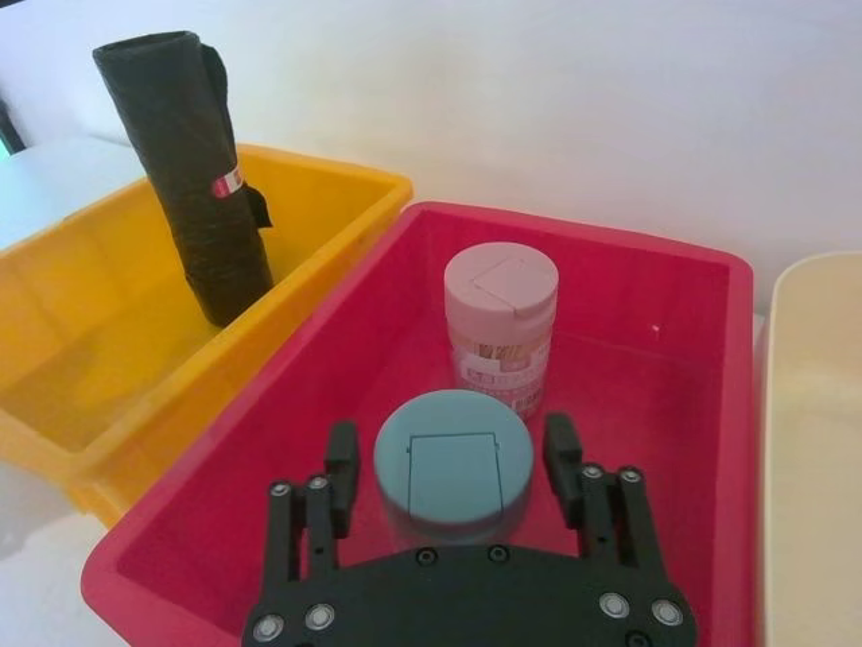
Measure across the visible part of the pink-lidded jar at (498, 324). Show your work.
True size ≈ 4.7 cm
Endpoints: (445, 315), (552, 334)
Size in pixels = sqrt((552 - 445)^2 + (334 - 315)^2) = 109 px
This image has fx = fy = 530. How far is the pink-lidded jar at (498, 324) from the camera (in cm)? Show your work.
Depth = focal length * true size / size in pixels = 530 * 4.7 / 109 = 22.9 cm
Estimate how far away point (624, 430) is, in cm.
26.2
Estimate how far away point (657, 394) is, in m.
0.276
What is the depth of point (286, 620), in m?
0.102
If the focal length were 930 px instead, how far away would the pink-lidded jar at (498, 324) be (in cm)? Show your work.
Depth = focal length * true size / size in pixels = 930 * 4.7 / 109 = 40.1 cm
